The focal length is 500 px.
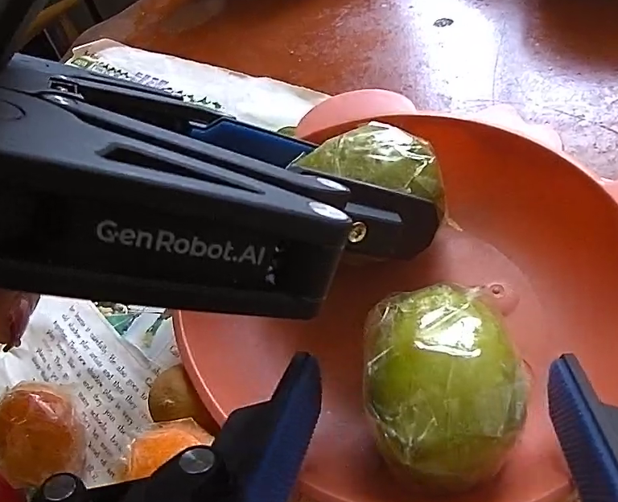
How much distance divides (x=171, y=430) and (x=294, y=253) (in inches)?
2.90

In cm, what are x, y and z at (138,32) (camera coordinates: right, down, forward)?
(-17.3, -20.0, 41.9)

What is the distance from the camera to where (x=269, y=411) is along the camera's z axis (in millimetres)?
96

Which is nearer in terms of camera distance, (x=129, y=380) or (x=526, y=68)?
(x=129, y=380)

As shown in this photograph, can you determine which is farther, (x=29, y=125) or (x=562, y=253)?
(x=562, y=253)

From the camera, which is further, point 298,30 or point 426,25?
point 298,30

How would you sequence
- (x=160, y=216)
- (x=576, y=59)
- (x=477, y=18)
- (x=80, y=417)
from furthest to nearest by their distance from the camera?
1. (x=477, y=18)
2. (x=576, y=59)
3. (x=80, y=417)
4. (x=160, y=216)

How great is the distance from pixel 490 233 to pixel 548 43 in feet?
0.487

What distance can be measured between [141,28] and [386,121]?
1.143 feet

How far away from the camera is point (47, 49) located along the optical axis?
1415mm

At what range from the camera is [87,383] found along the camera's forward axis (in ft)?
0.610

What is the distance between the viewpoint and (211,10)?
393 mm

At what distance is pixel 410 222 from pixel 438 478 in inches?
2.79

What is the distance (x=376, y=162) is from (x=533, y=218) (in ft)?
0.186

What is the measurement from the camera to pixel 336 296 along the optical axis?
170mm

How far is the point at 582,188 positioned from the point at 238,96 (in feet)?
0.632

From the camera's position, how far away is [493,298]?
14.9cm

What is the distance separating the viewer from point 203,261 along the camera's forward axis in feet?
0.245

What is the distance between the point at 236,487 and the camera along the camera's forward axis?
77mm

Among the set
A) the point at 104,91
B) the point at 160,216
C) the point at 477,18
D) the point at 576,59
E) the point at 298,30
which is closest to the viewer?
the point at 160,216

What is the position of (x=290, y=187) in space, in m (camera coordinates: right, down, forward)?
(-0.004, -0.013, 0.099)

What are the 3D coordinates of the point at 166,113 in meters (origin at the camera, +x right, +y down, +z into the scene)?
(-0.048, -0.043, 0.152)

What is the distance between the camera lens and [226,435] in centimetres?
9.0
